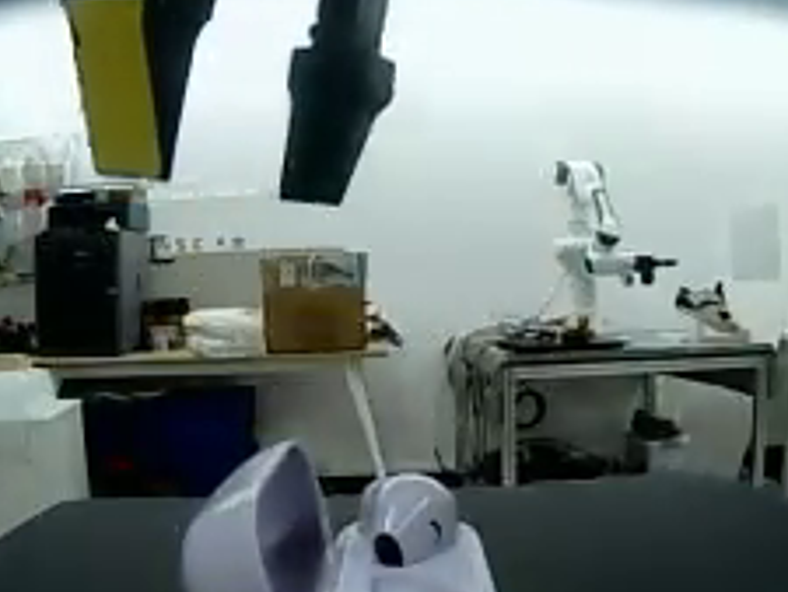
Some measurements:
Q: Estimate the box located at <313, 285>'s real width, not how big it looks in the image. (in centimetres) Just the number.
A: 33
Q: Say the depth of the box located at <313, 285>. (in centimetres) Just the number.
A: 248
